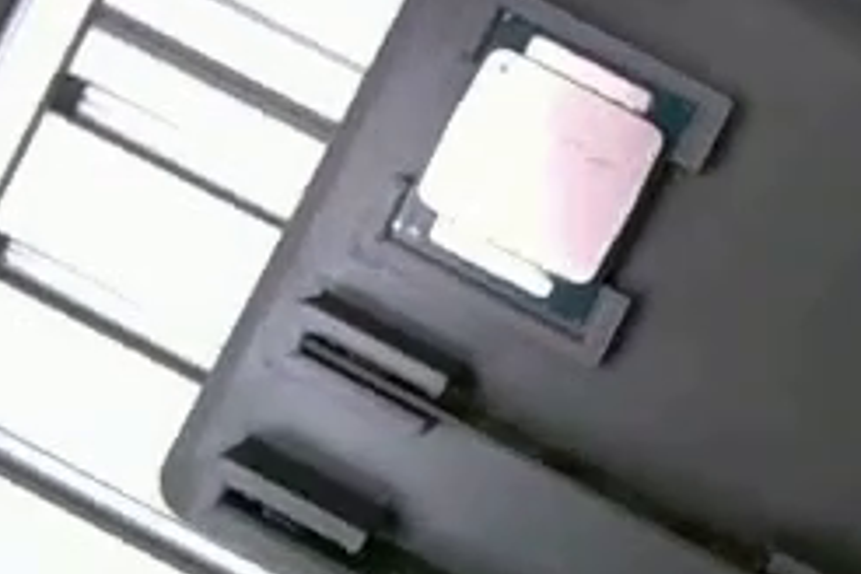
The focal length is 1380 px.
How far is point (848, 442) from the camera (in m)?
0.300
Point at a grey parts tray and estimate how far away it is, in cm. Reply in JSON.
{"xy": [743, 449], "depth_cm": 30.1}
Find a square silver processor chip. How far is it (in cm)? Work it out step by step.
Position in the image: (540, 169)
Edges: (445, 128), (627, 219)
Span in the image = √((627 - 445)² + (219 - 128)²) = 203 px
True span ≈ 4.3 cm
Depth = focal length × true span / span in the image = 1380 × 4.3 / 203 = 29.2 cm
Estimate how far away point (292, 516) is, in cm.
28.0
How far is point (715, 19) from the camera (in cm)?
30.4
